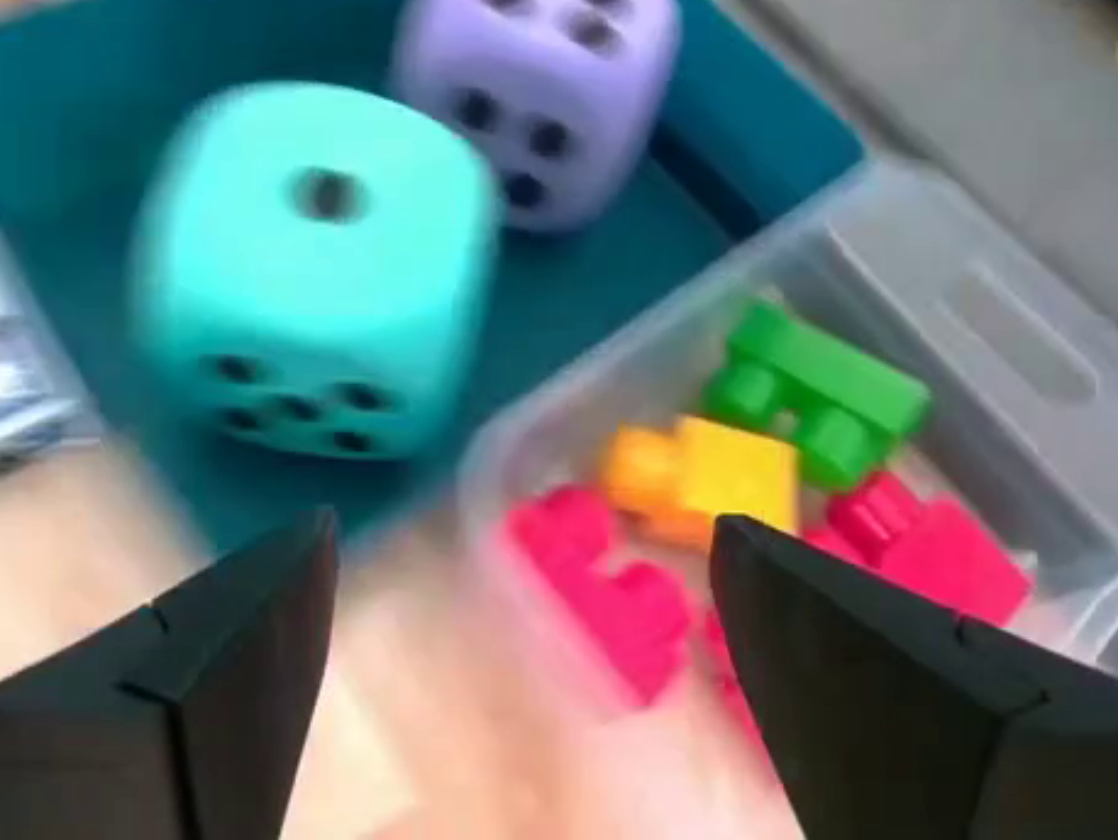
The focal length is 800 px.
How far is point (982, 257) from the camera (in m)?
0.254
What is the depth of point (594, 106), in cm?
24.4
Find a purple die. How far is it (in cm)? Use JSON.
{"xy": [535, 40], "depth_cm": 23.6}
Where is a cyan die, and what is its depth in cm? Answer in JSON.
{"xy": [323, 203], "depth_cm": 19.6}
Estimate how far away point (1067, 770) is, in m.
0.052
